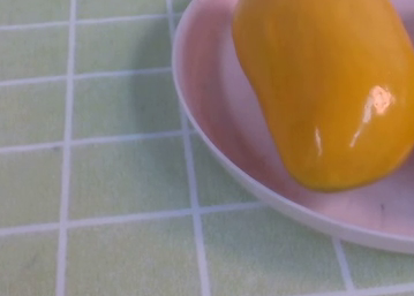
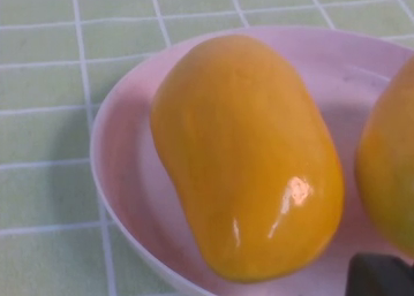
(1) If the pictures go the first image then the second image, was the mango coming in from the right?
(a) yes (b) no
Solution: (a)
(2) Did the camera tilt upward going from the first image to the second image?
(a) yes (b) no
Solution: (a)
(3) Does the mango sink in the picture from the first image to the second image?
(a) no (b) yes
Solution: (b)
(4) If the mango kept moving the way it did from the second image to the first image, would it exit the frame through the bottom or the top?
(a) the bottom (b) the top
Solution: (b)
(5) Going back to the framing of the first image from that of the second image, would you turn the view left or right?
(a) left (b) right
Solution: (a)
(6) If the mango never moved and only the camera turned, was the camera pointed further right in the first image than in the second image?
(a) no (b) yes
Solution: (a)
